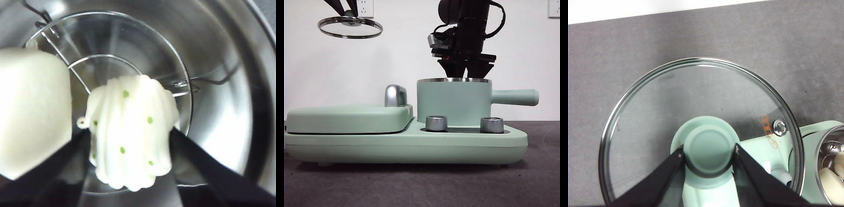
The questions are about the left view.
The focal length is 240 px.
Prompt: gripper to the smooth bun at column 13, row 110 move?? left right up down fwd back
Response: 5 cm to the left, 2 cm up, 1 cm back

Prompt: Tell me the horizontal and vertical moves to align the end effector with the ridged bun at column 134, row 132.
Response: 0 cm to the right, 1 cm up

